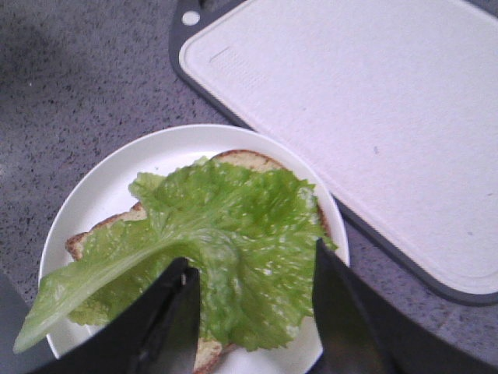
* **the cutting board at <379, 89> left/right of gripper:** Right.
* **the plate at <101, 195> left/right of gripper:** Left.
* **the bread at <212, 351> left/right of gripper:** Left.
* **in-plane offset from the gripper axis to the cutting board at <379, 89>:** Right 10.4 cm, up 2.7 cm.
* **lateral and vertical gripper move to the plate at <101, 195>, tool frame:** Left 10.3 cm, down 3.3 cm.
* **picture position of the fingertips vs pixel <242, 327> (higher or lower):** Higher.
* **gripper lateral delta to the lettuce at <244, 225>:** Left 0.5 cm.
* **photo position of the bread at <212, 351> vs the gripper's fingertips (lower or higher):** Lower.
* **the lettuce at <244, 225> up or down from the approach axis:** Down.
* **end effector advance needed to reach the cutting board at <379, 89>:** 22.4 cm.
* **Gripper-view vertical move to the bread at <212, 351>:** Down.
